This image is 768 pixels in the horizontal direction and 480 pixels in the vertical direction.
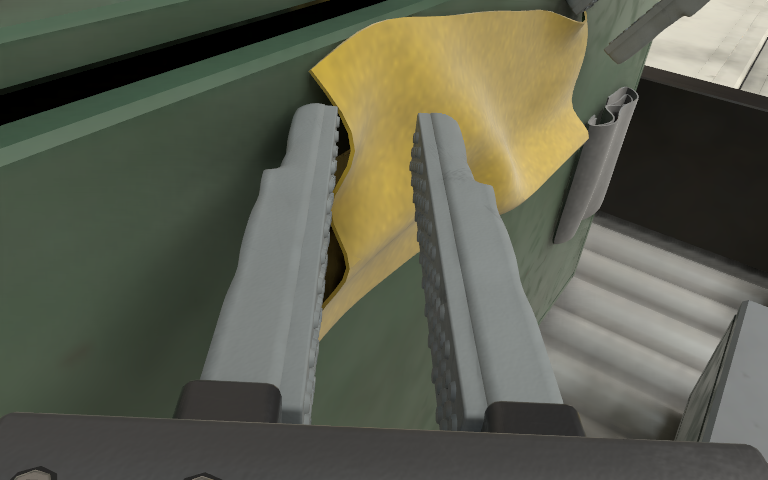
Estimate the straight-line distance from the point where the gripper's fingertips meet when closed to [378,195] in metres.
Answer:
0.034

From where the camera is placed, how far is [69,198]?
0.375 ft

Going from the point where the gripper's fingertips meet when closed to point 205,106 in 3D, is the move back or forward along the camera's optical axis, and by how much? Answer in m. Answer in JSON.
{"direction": "back", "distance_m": 0.032}

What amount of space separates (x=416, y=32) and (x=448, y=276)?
4.43 inches

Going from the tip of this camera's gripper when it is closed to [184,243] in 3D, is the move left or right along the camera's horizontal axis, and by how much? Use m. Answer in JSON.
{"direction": "left", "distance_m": 0.045}

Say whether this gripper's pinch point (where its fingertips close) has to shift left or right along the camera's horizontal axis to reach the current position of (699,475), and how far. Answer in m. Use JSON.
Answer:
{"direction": "right", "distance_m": 0.035}

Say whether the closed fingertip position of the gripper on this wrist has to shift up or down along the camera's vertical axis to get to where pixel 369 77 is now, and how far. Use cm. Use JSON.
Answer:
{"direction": "up", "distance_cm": 1.9}

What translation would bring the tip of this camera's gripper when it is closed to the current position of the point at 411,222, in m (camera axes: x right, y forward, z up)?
(0.012, 0.052, -0.022)

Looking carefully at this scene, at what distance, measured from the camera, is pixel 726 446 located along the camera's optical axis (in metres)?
0.066

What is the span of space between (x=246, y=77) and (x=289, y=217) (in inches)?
1.82

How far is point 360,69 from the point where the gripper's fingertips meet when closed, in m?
0.021

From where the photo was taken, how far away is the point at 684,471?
2.48 inches

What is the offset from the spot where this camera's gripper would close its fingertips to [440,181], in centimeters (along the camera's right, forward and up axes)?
(1.5, -3.5, -1.5)

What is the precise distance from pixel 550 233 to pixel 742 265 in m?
0.450

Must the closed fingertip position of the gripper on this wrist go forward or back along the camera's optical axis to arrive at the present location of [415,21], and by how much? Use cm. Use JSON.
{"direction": "forward", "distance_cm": 2.5}

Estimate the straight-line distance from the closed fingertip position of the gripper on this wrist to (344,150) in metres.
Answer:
0.025

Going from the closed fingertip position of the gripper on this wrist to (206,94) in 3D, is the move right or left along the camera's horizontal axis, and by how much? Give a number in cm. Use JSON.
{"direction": "left", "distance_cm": 3.6}

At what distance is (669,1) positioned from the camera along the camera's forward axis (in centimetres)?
27.7

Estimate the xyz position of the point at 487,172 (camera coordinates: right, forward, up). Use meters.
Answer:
(0.045, 0.262, 0.029)

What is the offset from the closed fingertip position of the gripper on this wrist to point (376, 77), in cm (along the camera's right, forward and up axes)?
(0.0, 1.3, 2.0)
